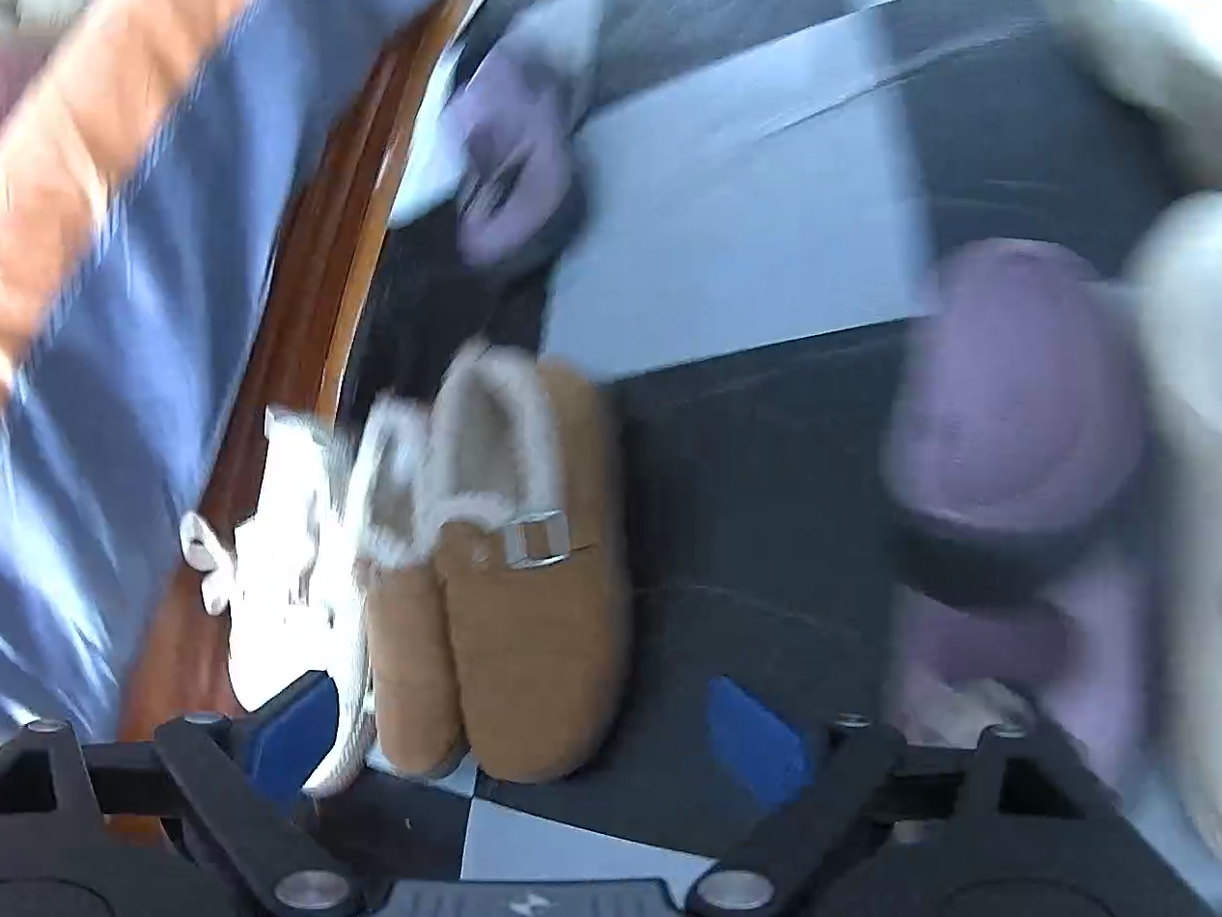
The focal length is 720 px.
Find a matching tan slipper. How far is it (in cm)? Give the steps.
Pixel: (523, 512)
Edges: (505, 348), (545, 780)
Apparent size = √((545 − 505)² + (780 − 348)²) = 434 px
Physical size ≈ 24.0 cm
Depth = focal length × physical size ÷ apparent size = 720 × 24.0 ÷ 434 = 39.8 cm
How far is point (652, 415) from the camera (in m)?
0.426
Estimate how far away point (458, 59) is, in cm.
78.4
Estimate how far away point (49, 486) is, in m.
0.509
